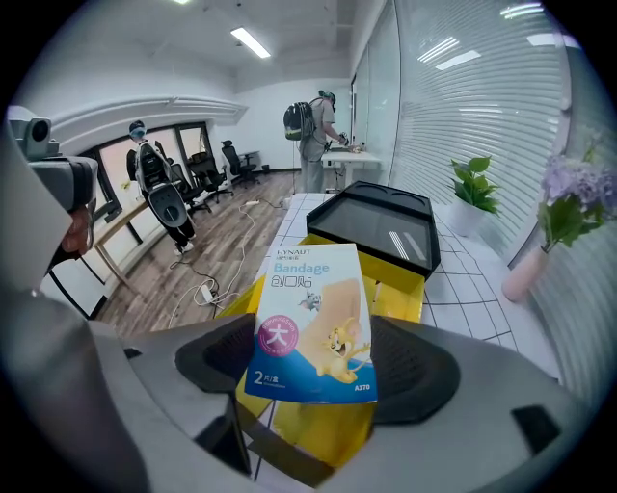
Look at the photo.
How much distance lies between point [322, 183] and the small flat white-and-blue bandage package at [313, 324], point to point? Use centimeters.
Around 199 cm, point to point.

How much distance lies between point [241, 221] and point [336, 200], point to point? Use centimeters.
Around 198 cm, point to point.

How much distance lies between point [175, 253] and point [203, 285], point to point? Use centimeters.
Around 88 cm, point to point.

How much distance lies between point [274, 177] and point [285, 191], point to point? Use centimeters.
Around 125 cm, point to point.

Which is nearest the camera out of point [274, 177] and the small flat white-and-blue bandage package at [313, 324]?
The small flat white-and-blue bandage package at [313, 324], I think.

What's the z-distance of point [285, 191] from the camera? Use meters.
I'd say 2.81 m.

